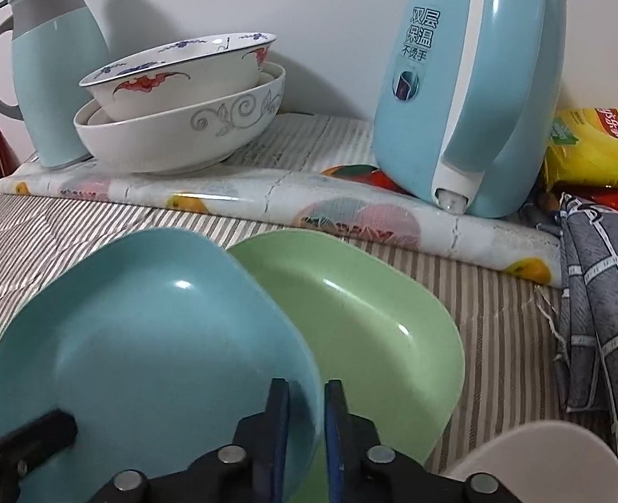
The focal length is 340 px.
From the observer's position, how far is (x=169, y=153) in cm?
22.5

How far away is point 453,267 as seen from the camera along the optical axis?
214 millimetres

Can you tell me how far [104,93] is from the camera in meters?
0.203

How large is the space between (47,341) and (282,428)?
13.3cm

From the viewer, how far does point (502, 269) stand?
7.85 inches

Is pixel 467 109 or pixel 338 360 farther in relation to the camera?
pixel 338 360

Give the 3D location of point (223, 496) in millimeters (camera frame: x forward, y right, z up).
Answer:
(56, -19, -52)

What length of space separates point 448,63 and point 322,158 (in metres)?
0.147

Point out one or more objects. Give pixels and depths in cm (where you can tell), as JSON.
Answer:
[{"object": "fruit-print mat", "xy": [278, 195], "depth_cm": 22.2}, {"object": "white bowl", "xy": [567, 479], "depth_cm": 8.4}, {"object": "teal plate", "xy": [158, 353], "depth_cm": 13.3}, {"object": "blue electric kettle", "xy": [468, 81]}, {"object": "teal thermos jug", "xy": [49, 70]}, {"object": "green plate", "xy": [370, 326], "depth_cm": 18.0}]

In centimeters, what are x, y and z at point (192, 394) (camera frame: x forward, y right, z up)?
(12.2, -4.8, -5.7)

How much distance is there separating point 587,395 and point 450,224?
13.9 cm

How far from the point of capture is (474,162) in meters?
0.179

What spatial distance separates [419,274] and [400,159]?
0.297 feet

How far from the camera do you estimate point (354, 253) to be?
7.22 inches

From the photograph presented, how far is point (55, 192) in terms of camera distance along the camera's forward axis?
0.267m

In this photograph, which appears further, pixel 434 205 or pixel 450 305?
pixel 434 205

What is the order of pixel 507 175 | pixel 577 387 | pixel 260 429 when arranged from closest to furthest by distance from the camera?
pixel 260 429, pixel 577 387, pixel 507 175

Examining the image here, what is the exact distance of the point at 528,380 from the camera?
15.8 centimetres
